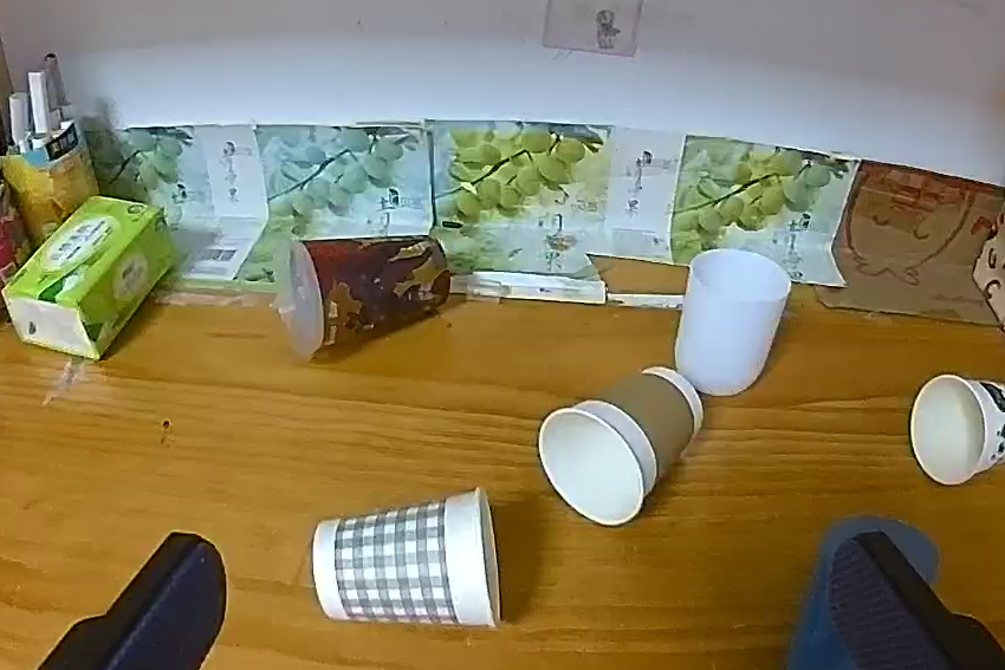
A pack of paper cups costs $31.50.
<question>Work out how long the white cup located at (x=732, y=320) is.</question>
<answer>10.0 centimetres</answer>
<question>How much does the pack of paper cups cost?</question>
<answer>$31.50</answer>
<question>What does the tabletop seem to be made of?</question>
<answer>It seems to be made of wood.</answer>
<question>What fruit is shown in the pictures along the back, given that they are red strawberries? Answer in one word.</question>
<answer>Grapes</answer>
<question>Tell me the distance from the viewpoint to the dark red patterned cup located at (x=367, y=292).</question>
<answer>48.4 centimetres</answer>
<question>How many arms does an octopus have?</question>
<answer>Eight arms</answer>
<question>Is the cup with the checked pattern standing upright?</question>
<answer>No, it is lying on its side.</answer>
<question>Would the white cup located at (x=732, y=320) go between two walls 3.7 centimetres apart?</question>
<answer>no</answer>
